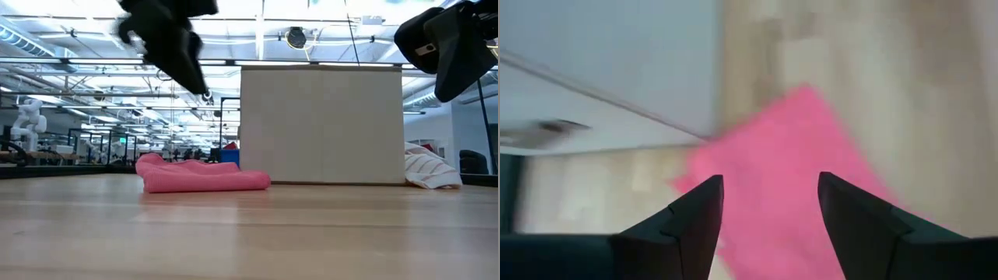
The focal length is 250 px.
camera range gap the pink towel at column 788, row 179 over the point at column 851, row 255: 15.5 cm
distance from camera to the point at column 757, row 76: 26.2 cm
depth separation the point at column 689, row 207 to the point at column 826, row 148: 15.6 cm
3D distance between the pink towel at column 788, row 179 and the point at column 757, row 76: 11.0 cm
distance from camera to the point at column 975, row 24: 20.6 cm
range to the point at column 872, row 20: 23.3 cm
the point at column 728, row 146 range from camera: 26.0 cm
